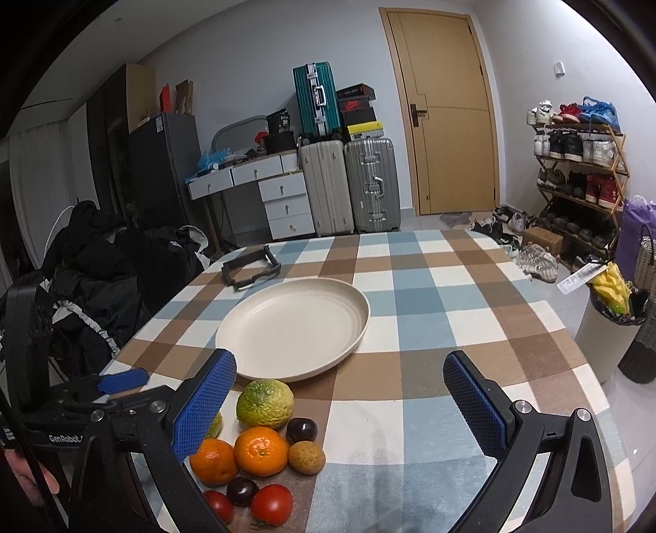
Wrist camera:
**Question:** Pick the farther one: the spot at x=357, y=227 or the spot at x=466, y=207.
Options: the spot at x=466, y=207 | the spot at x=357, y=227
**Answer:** the spot at x=466, y=207

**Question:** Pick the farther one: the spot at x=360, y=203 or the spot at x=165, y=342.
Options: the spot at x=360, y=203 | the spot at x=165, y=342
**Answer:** the spot at x=360, y=203

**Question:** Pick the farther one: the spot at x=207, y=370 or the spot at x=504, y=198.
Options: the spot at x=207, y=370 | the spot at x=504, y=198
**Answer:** the spot at x=504, y=198

